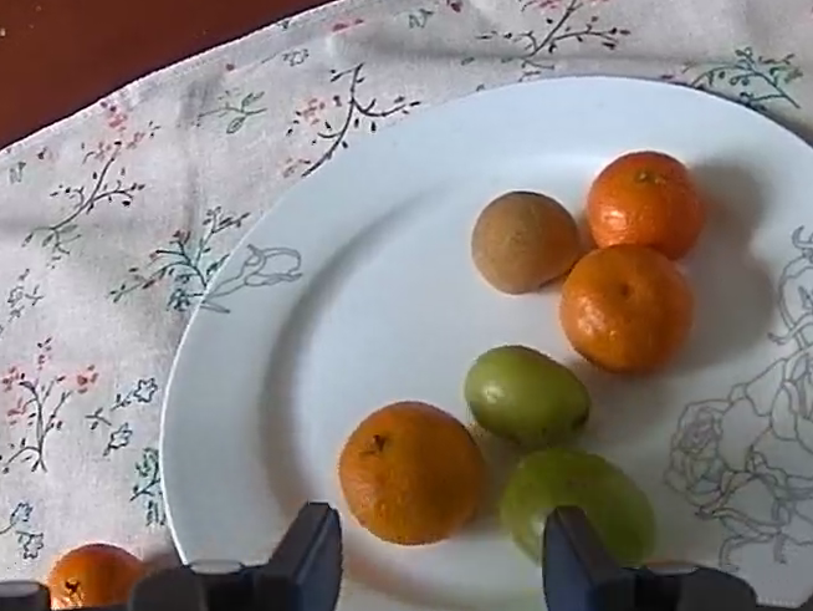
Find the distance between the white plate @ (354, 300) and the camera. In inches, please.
I'd say 11.1 inches.
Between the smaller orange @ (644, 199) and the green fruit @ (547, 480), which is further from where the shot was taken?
Farther: the smaller orange
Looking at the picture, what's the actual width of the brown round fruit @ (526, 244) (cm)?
Somewhere near 3.0 centimeters.
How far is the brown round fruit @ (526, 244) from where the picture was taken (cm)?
The depth is 25.0 centimeters.
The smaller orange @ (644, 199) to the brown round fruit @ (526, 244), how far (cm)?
3.5 centimeters or so.
